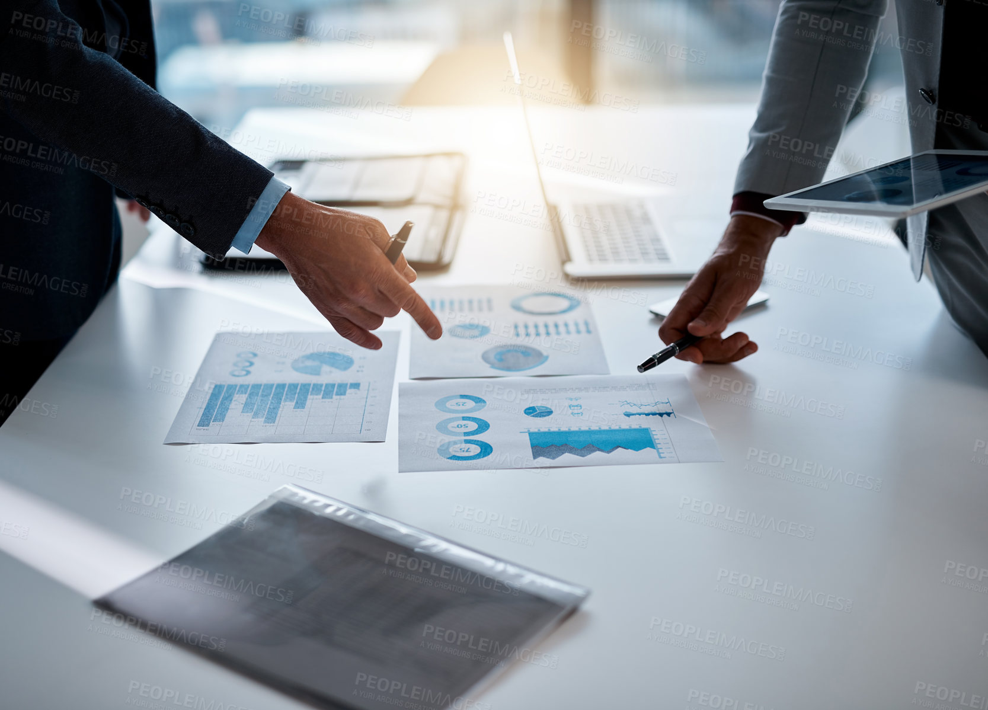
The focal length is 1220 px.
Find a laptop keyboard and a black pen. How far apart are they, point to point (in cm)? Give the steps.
Laptop keyboard: at (620, 233), depth ≈ 155.3 cm
Black pen: at (669, 352), depth ≈ 125.6 cm
Gap in the image plane ≈ 15.3 cm
Depth gap = 155.3 − 125.6 = 29.7 cm
Distance = √(gap in the image plane² + depth gap²) = √(15.3² + 29.7²) = 33.4 cm
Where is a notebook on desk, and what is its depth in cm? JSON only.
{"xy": [376, 200], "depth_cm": 160.1}
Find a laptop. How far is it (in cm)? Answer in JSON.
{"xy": [620, 227], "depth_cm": 156.8}
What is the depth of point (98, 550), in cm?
103.8
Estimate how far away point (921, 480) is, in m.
1.10
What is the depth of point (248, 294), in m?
1.42
